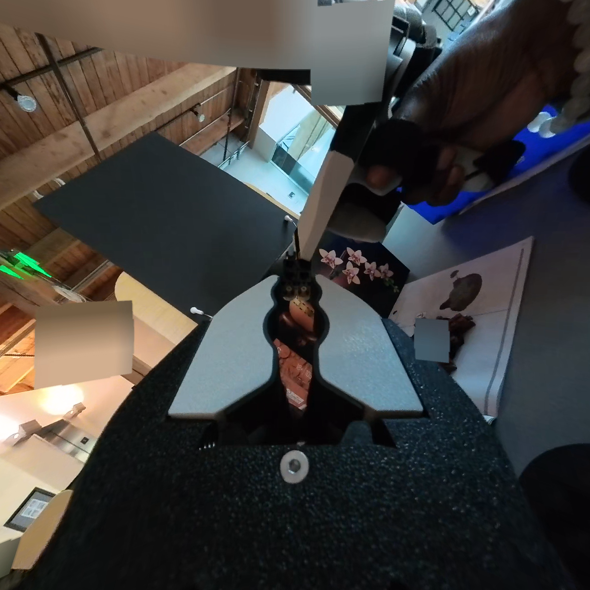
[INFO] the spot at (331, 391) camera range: 0.07 m
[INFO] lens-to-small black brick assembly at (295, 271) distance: 0.14 m
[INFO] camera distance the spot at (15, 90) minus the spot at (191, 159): 1.50 m
